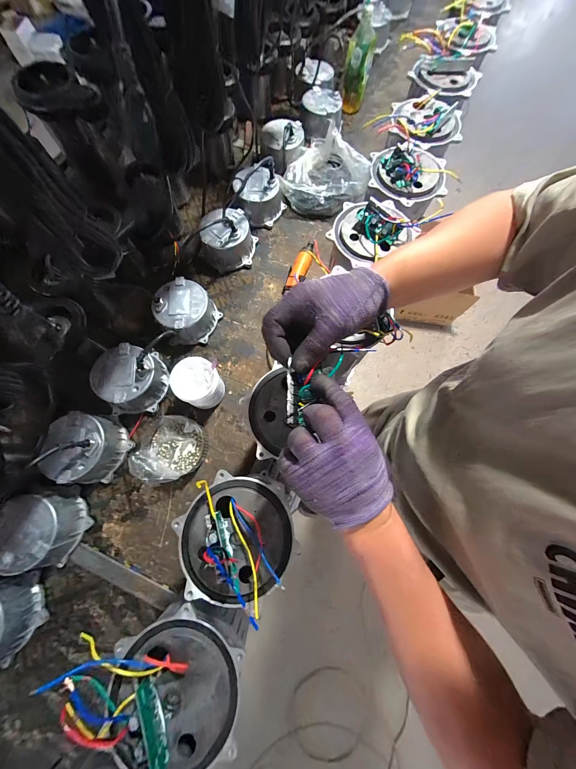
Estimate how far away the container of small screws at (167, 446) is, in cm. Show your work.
Edges: (195, 421), (143, 483)
Physical size ≈ 17.7 cm
Size in pixels = √((195 − 143)² + (483 − 421)²) = 81 px
Focal length ≈ 260 px
Depth = focal length × physical size / size in pixels = 260 × 17.7 / 81 = 56.8 cm
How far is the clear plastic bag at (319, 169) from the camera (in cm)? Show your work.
Edges: (355, 149), (296, 213)
Physical size ≈ 25.6 cm
Size in pixels = √((355 − 296)² + (213 − 149)²) = 87 px
Depth = focal length × physical size / size in pixels = 260 × 25.6 / 87 = 76.5 cm
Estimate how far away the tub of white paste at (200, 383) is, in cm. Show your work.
Edges: (168, 382), (224, 382)
Physical size ≈ 12.7 cm
Size in pixels = 224 − 168 = 56 px
Depth = focal length × physical size / size in pixels = 260 × 12.7 / 56 = 59.0 cm
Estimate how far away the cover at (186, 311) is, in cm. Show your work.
Edges: (162, 285), (206, 343)
Physical size ≈ 18.2 cm
Size in pixels = √((206 − 162)² + (343 − 285)²) = 73 px
Depth = focal length × physical size / size in pixels = 260 × 18.2 / 73 = 64.8 cm
